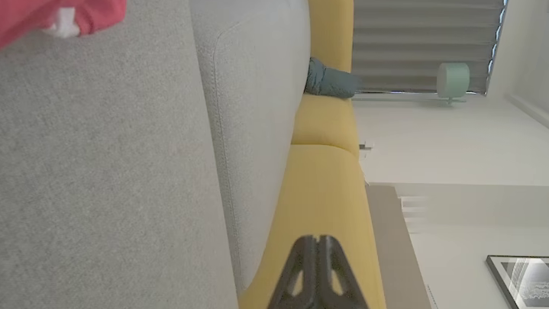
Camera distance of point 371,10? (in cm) Looks like 354.8 cm.
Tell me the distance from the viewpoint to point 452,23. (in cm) The depth is 350.4 cm.
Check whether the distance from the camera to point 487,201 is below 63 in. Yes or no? no
